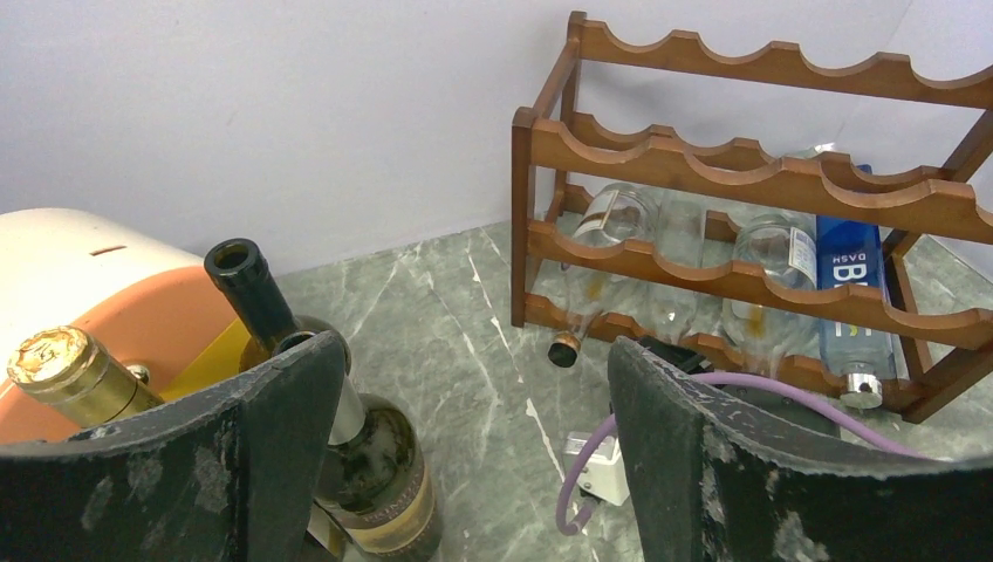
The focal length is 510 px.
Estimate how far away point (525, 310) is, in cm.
57.7
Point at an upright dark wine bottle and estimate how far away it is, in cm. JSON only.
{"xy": [376, 467], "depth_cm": 29.3}
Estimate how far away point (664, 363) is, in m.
0.116
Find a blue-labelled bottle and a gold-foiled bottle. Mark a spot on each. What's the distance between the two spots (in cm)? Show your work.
Blue-labelled bottle: at (846, 249), depth ≈ 56.4 cm
Gold-foiled bottle: at (64, 363), depth ≈ 19.4 cm
Gap in the image plane ≈ 56.7 cm
Depth gap = 56.4 - 19.4 = 37.0 cm
Distance = sqrt(gap in the image plane^2 + depth gap^2) = sqrt(56.7^2 + 37.0^2) = 67.7 cm
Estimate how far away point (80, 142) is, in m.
0.486
